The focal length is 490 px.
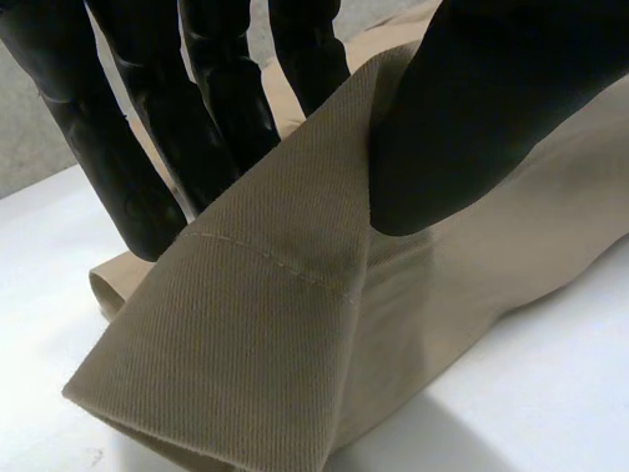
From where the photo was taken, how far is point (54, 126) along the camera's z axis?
2.061 feet

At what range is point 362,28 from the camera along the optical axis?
0.807 m

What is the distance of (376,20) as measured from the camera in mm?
816

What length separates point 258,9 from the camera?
0.717m

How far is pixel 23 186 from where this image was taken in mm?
626

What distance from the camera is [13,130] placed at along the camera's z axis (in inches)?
23.87

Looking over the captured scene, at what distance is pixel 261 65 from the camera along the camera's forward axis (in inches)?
29.24

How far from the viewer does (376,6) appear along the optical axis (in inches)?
31.82
